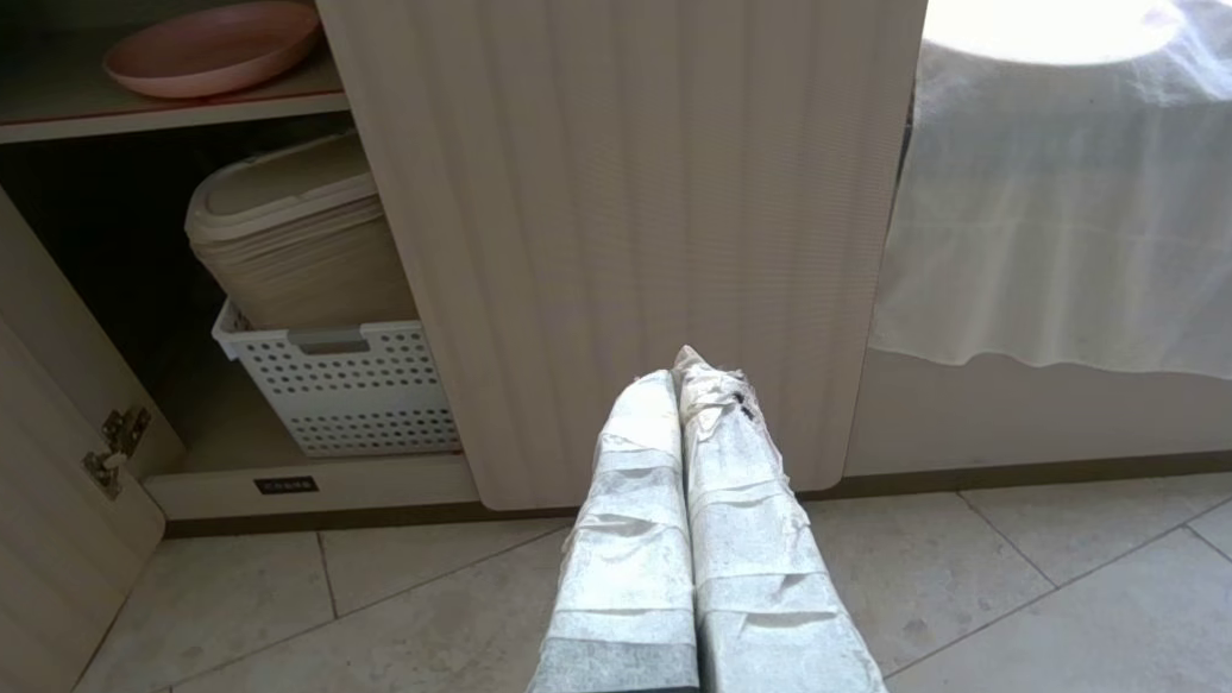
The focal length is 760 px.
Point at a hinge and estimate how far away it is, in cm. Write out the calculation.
Location: (123, 429)
Edges: (97, 484), (130, 409)
Apparent size = sqrt((130 - 97)**2 + (484 - 409)**2) = 82 px
Real size ~ 9.2 cm
Distance = focal length * real size / apparent size = 760 * 9.2 / 82 = 85.3 cm
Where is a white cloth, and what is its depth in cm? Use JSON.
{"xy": [1132, 233], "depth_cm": 63.7}
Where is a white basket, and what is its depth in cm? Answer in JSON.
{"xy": [345, 378], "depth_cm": 82.7}
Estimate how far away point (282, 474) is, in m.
0.868
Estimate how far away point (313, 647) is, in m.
0.828
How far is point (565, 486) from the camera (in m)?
0.854
